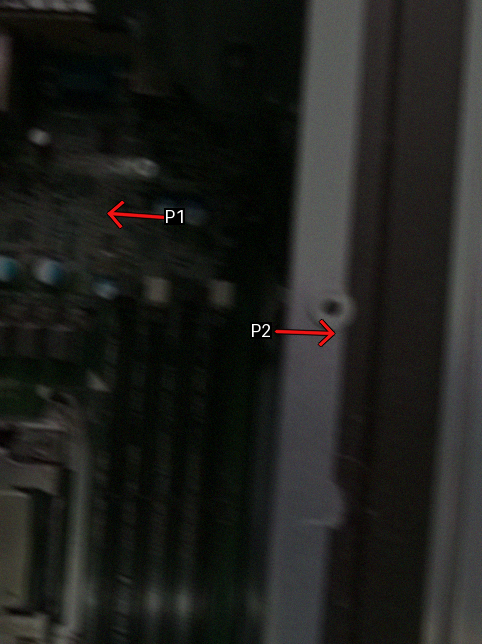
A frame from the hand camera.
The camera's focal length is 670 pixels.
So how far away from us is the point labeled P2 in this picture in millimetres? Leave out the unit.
79
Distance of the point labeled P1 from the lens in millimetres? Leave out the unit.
226
